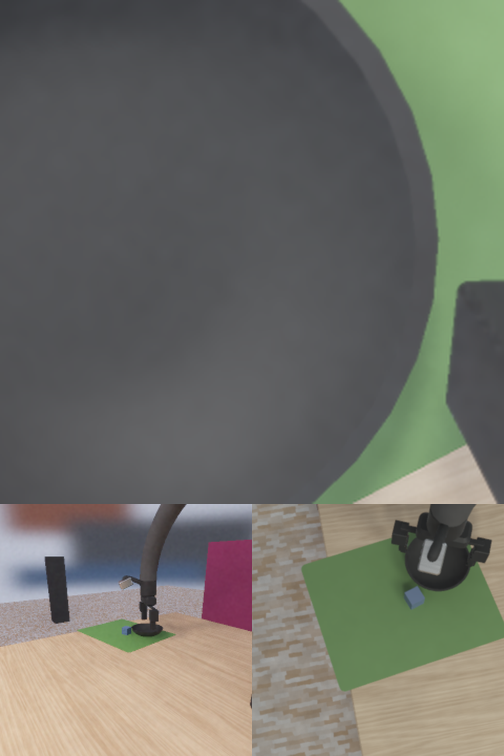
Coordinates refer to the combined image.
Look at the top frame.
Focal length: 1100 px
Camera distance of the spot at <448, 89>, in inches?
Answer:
Looks like 6.4 in.
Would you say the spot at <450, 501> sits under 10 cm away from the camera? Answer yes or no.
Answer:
No
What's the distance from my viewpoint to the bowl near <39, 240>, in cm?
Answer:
It's roughly 16.1 cm from the lens.
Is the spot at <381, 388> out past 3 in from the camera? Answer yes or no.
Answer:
Yes
